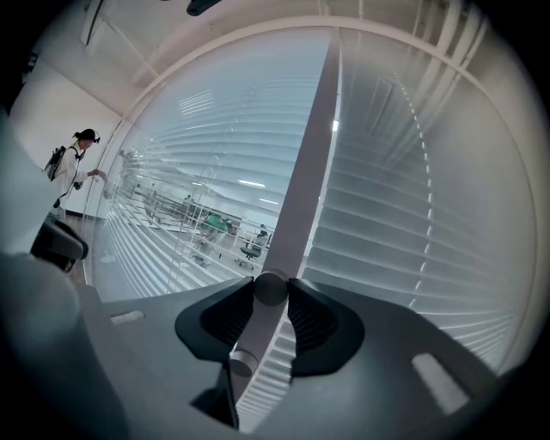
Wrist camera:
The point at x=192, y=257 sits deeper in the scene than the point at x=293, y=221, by 9 centimetres.
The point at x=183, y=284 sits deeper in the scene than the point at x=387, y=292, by 8 centimetres.
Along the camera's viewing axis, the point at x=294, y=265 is 11 centimetres out.
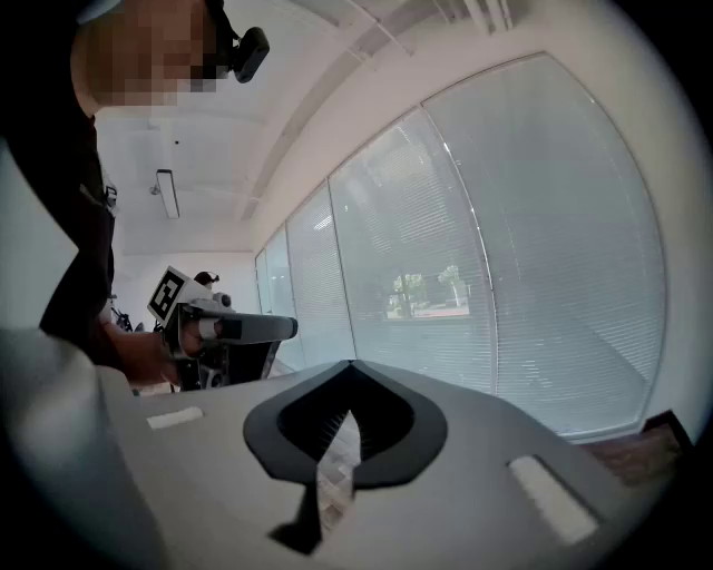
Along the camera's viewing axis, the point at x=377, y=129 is 114 centimetres out.
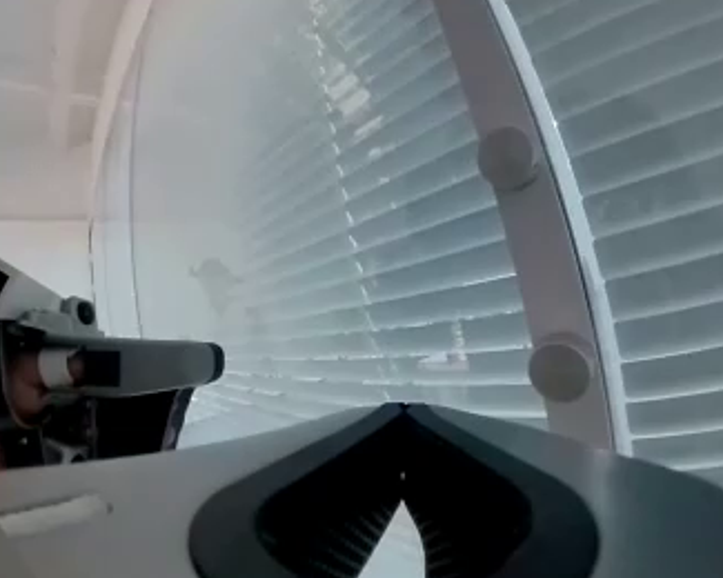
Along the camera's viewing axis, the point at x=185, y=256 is 64 centimetres out.
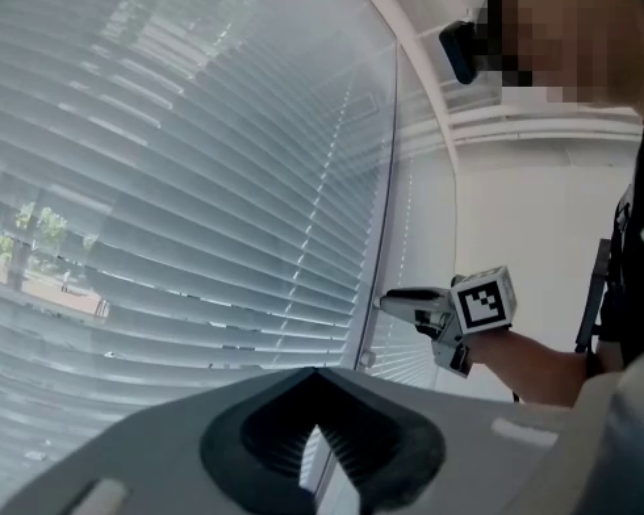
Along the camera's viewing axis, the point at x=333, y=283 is 31 centimetres out.
